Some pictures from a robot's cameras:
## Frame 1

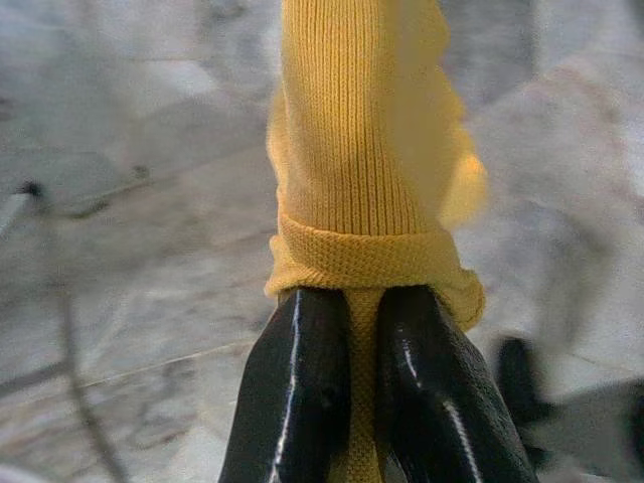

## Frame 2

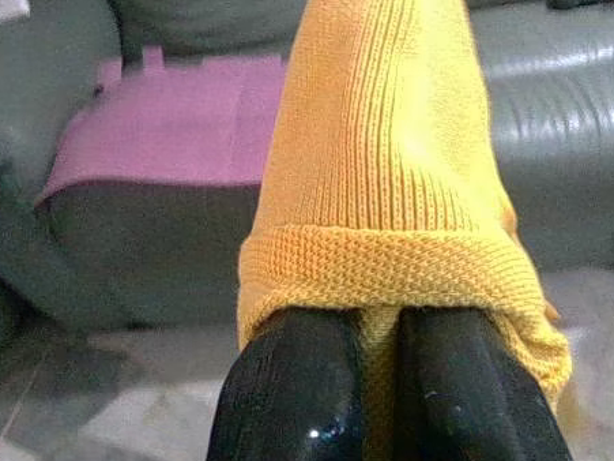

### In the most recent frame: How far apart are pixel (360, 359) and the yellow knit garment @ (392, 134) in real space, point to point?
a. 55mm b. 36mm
b.

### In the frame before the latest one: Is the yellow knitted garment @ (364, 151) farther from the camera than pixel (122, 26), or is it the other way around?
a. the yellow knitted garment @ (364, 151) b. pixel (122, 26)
b.

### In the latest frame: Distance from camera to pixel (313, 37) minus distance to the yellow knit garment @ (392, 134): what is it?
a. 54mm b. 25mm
b.

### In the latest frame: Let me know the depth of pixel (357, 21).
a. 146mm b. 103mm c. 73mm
b.

